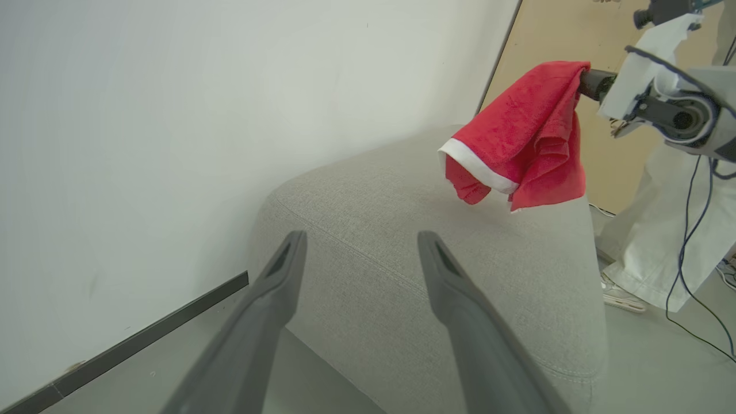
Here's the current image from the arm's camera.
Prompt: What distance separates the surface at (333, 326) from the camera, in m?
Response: 0.368 metres, roughly.

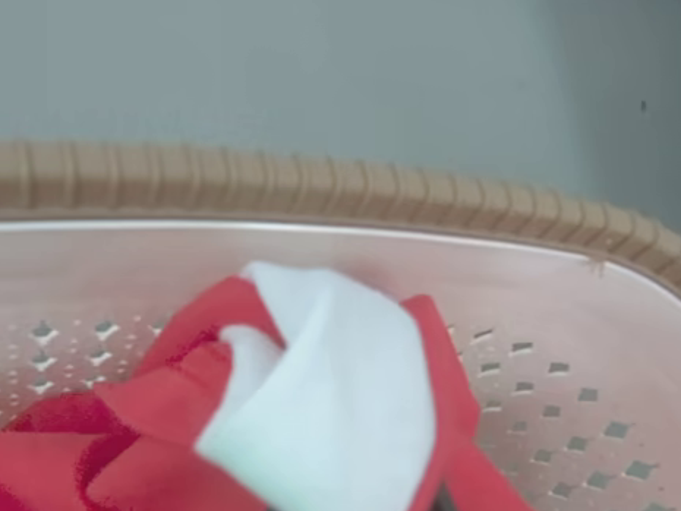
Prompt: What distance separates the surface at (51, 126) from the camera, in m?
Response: 0.282 metres, roughly.

